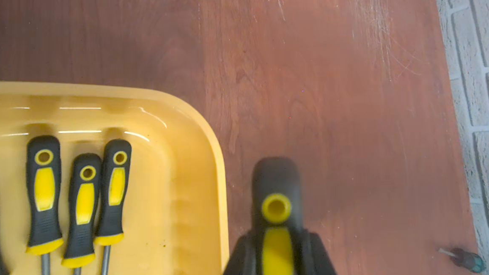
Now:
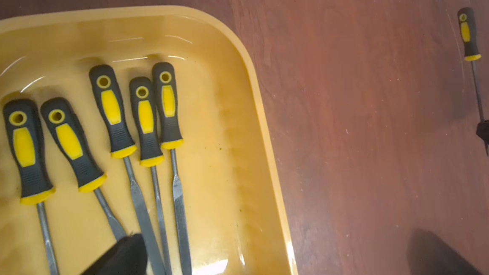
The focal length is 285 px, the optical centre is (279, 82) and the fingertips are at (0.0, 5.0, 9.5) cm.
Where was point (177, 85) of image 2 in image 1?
[131, 168]
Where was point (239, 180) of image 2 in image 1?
out of view
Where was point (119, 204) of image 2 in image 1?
out of view
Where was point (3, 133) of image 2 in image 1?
out of view
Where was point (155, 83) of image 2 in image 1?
[105, 164]
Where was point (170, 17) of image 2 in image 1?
[140, 99]
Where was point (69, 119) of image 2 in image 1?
out of view
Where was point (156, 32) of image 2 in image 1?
[123, 109]
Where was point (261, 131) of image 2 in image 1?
[220, 237]
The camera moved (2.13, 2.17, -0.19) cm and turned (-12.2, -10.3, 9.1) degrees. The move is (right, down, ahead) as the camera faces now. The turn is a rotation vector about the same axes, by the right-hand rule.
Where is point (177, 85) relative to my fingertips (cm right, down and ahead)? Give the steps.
In image 1: (131, 168)
Lens distortion: small, but non-square pixels can throw off triangulation
Depth by eye: about 23.7 cm
Right of the camera = (x - centre x) * depth / focal length = (177 - 279) * 23.7 / 285 = -8.5 cm
Down from the camera = (y - centre y) * depth / focal length = (85 - 82) * 23.7 / 285 = 0.2 cm
Offset = (right, down, depth) - fingertips = (-8.5, 0.2, 23.7) - (0.0, 5.0, 9.5) = (-8.5, -4.8, 14.2) cm
Would the fingertips close on that exact spot? no
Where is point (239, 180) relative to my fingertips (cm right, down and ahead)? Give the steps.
In image 1: out of view, so can't triangulate
Depth by eye: about 24.1 cm
Right of the camera: about -3.4 cm
Down from the camera: about 7.8 cm
Offset = (right, down, depth) - fingertips = (-3.4, 7.8, 24.1) - (0.0, 5.0, 9.5) = (-3.4, 2.8, 14.6) cm
Would the fingertips close on that exact spot? no
